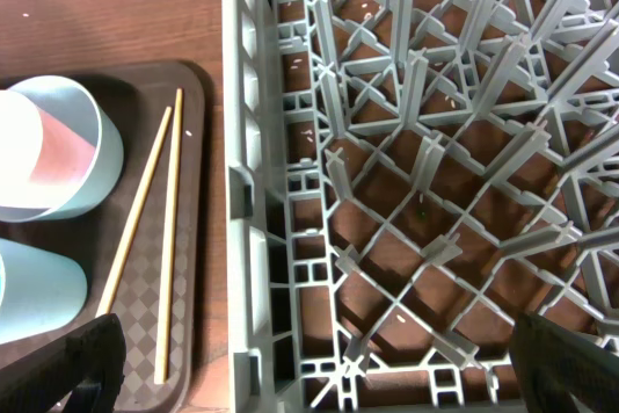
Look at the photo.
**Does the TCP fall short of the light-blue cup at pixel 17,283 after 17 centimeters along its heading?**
no

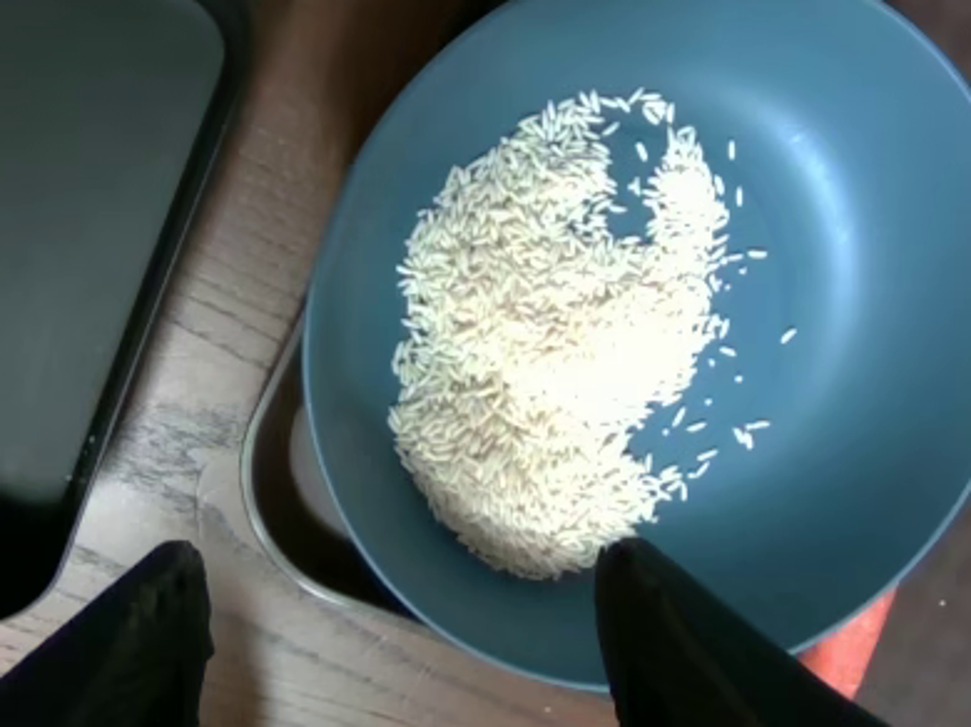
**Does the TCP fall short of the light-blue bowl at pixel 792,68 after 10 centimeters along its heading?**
yes

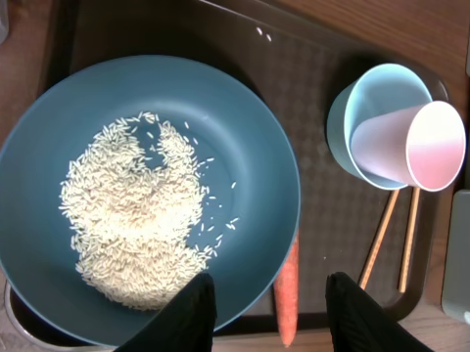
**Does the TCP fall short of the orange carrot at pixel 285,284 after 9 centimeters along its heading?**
yes

